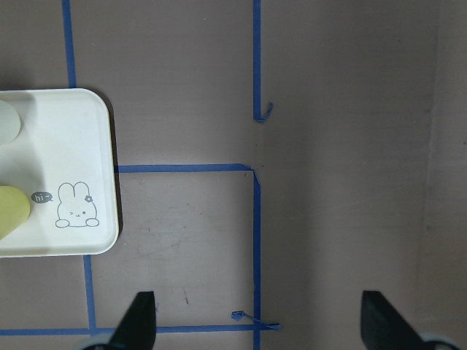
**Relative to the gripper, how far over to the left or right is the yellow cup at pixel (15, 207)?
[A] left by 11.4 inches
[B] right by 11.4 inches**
A

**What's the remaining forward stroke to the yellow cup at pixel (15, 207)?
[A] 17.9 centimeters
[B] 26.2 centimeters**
B

